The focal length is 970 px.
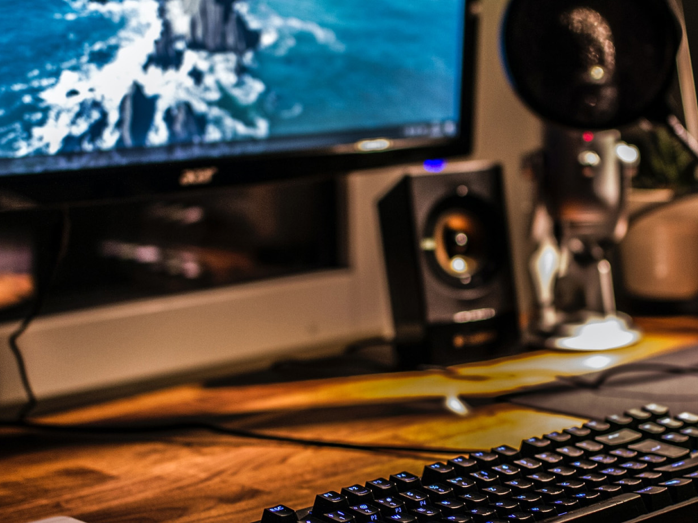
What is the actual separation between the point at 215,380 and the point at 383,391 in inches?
7.5

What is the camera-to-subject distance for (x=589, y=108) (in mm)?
1026

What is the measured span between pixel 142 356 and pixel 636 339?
0.56 m

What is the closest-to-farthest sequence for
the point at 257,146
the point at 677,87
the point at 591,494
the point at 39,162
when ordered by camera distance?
1. the point at 591,494
2. the point at 39,162
3. the point at 257,146
4. the point at 677,87

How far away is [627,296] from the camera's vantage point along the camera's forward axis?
4.33 ft

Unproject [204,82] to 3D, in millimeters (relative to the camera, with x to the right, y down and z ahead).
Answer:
(-133, -165, 892)

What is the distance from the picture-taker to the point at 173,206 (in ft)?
3.65

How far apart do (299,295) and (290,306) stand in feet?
0.06

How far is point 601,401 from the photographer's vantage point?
895 mm

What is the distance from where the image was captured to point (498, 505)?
57cm

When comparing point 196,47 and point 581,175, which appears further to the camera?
point 581,175

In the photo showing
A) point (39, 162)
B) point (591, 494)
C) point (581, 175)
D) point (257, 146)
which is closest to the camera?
point (591, 494)

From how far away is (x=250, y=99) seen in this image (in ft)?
3.05

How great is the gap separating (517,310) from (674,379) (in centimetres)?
22

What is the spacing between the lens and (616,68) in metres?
1.02

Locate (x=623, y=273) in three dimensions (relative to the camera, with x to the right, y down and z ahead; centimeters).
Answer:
(37, 2, 132)

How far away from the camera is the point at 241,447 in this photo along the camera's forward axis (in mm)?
808

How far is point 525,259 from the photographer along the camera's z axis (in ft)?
4.42

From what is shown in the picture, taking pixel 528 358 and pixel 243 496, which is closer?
pixel 243 496

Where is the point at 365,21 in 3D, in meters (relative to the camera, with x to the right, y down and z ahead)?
(0.02, -0.25, 1.01)

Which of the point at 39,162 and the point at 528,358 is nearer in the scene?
the point at 39,162

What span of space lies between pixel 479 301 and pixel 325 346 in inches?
7.9

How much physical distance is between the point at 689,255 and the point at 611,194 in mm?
211
